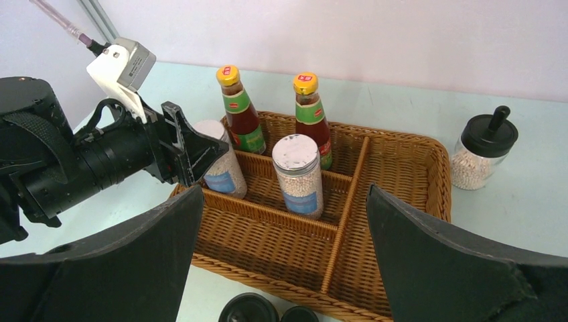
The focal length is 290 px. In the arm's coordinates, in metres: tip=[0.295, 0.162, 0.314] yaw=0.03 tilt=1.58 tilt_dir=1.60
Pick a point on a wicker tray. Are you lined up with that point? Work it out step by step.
Wicker tray: at (302, 258)
Going straight down, the gripper lands at: (319, 306)
Offset right in the picture ≈ -0.024 m
Offset up in the picture ≈ 0.079 m
Picture right, in the arm's axes = (cos(yaw), sin(yaw)) = (cos(0.03), sin(0.03)) = (1.000, 0.030)
Picture up, in the arm's axes = (-sin(yaw), cos(yaw)) = (-0.030, 1.000)
Move = offset right × picture right + offset up × picture up = -0.024 × (1.000, 0.030) + 0.079 × (-0.030, 1.000) = (-0.026, 0.078) m
Target = tip + move = (0.295, 0.162) + (-0.026, 0.078) = (0.269, 0.240) m
Length of the move = √((-0.026)² + 0.078²) = 0.082 m
Lined up (within 0.02 m)? 0.082 ≥ 0.02, so no
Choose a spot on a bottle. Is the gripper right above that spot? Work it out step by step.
Bottle: at (243, 120)
Going straight down, the gripper lands at: (319, 306)
Offset right in the picture ≈ -0.096 m
Offset up in the picture ≈ 0.261 m
Picture right, in the arm's axes = (cos(yaw), sin(yaw)) = (cos(0.03), sin(0.03)) = (1.000, 0.030)
Picture up, in the arm's axes = (-sin(yaw), cos(yaw)) = (-0.030, 1.000)
Move = offset right × picture right + offset up × picture up = -0.096 × (1.000, 0.030) + 0.261 × (-0.030, 1.000) = (-0.104, 0.258) m
Target = tip + move = (0.295, 0.162) + (-0.104, 0.258) = (0.191, 0.420) m
Length of the move = √((-0.104)² + 0.258²) = 0.278 m
Lined up (within 0.02 m)? 0.278 ≥ 0.02, so no
